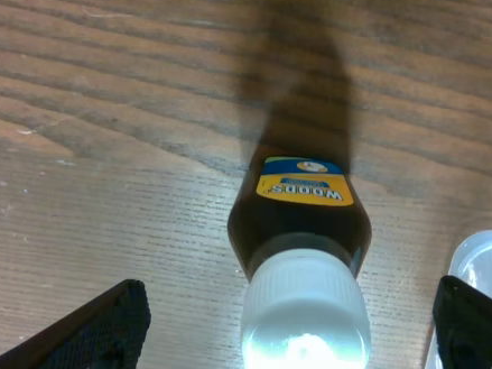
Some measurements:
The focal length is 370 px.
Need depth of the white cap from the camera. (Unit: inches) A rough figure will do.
3 inches
